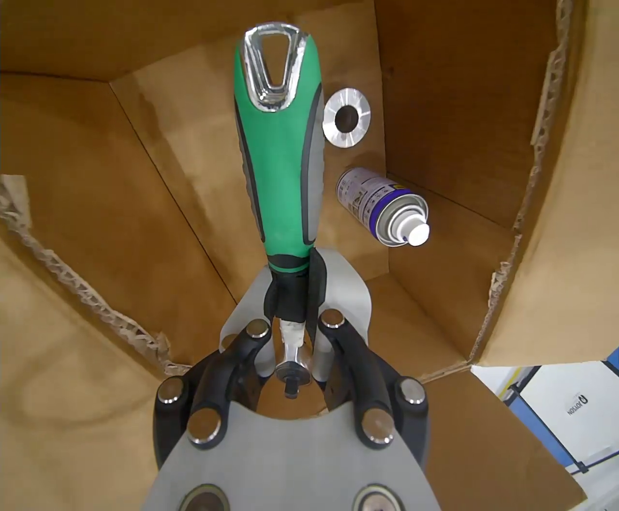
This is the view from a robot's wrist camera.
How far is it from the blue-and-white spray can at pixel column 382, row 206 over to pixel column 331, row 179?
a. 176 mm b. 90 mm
b
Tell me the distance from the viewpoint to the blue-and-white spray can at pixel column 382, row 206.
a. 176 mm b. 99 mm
a
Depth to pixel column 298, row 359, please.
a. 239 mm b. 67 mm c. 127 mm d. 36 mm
c
